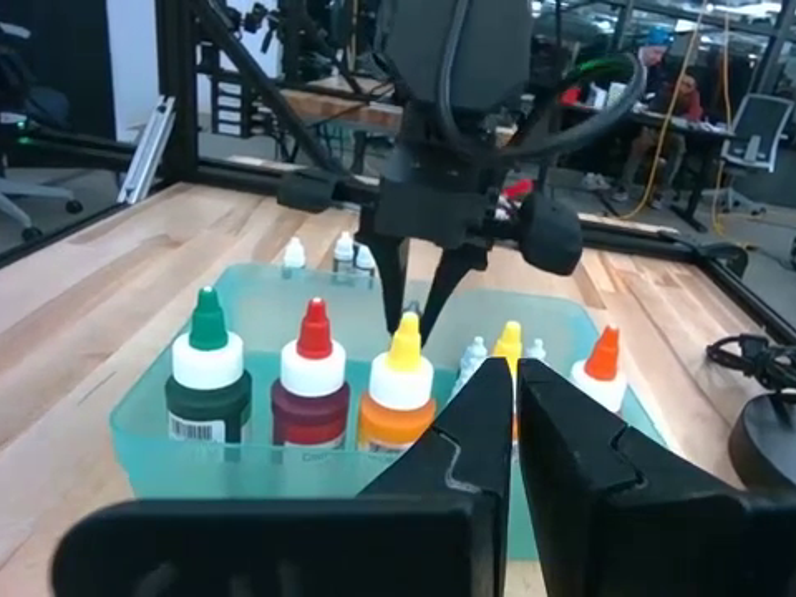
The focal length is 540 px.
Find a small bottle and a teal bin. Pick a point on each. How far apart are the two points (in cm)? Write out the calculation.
Small bottle: pixel (398, 407), depth: about 23.3 cm
Teal bin: pixel (178, 470), depth: about 22.0 cm
Offset in the image plane: about 9.2 cm
Depth offset = 23.3 - 22.0 = 1.3 cm
Distance = sqrt(offset in the image plane^2 + depth offset^2) = sqrt(9.2^2 + 1.3^2) = 9.3 cm
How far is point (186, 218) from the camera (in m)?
0.609
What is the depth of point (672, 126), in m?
3.425
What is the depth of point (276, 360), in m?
0.379
